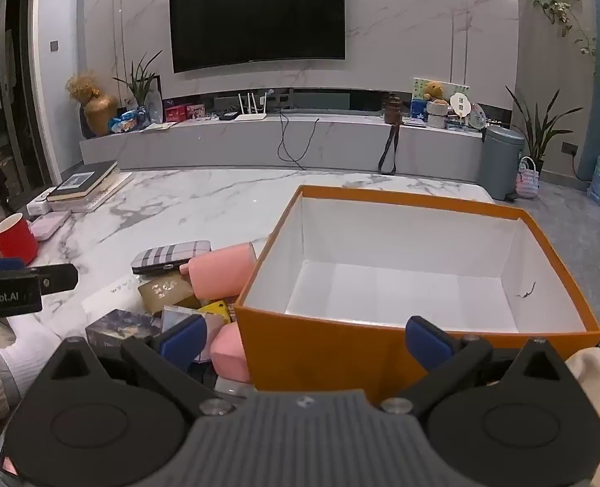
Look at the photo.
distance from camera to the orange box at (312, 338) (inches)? 8.0 in
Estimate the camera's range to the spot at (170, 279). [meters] 0.342 m
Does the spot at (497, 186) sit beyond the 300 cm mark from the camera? No
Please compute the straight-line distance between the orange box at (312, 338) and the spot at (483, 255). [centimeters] 31.2 cm
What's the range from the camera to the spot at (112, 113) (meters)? 2.056 m
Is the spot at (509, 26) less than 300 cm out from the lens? Yes
